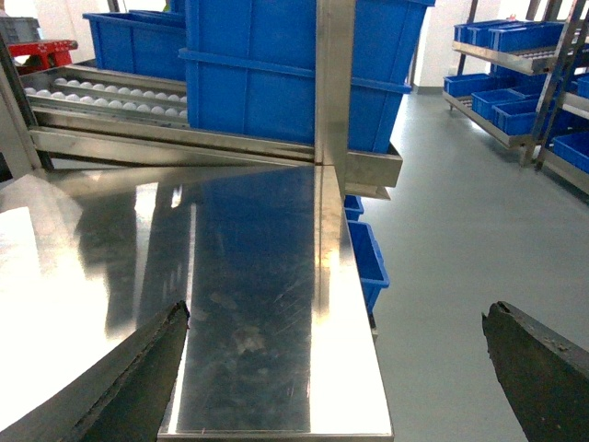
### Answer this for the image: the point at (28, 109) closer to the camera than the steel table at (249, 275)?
no

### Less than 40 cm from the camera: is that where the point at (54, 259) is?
no

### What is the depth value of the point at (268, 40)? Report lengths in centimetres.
It's roughly 72.7 cm from the lens.

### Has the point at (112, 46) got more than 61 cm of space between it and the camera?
yes

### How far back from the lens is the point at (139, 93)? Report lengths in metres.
Roughly 1.092 m from the viewpoint.

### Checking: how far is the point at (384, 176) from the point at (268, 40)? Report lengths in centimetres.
Looks like 37.6 cm.

